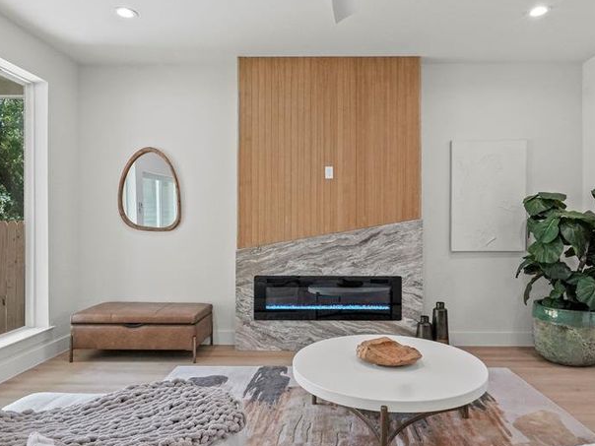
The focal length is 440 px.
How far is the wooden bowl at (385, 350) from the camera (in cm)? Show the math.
Edge pixels: (357, 345), (418, 360)
Actual size ≈ 34.4 cm
Apparent size = √((418 − 357)² + (360 − 345)²) = 63 px
Depth = focal length × actual size ÷ apparent size = 440 × 34.4 ÷ 63 = 240.3 cm
